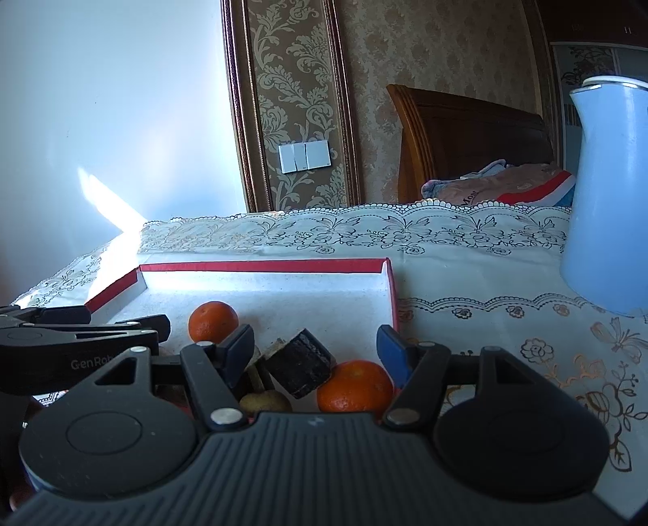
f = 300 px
**How far off is the orange seen at <354, 387> from whoever took this picture?**
about 15.1 cm

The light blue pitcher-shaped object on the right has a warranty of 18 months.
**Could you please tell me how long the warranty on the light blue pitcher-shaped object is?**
18 months.

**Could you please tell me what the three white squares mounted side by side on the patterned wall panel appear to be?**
They appear to be light switches.

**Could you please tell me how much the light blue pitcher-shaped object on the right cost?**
I'm sorry, but its price can't be told from the photo.

**hey which is further back, the surface at <461, 315> or the surface at <74, 246>**
the surface at <74, 246>

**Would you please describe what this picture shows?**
A black gripper reaches toward a white tray with a red rim that holds orange fruits and a small dark box, on a table with a floral-patterned white cloth, with a light blue pitcher-shaped object to the right and a wooden headboard behind.

